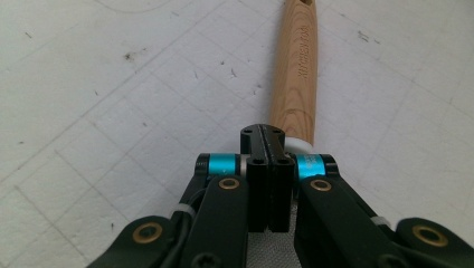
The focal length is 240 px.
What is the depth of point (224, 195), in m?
0.063
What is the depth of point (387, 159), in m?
0.118
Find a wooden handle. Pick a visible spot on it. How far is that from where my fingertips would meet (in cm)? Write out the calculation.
Where the fingertips would meet: pixel (259, 147), depth ≈ 11.2 cm
Wooden handle: pixel (293, 98), depth ≈ 10.6 cm
Forward = object depth − fingertip depth = 10.6 − 11.2 = -0.6 cm
Right of the fingertips ≈ 1.4 cm
Down from the fingertips ≈ -2.2 cm
Straight-line distance = √(forward² + right² + down²) = √((-0.6)² + 1.4² + (-2.2)²) = 2.7 cm
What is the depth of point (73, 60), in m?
0.125
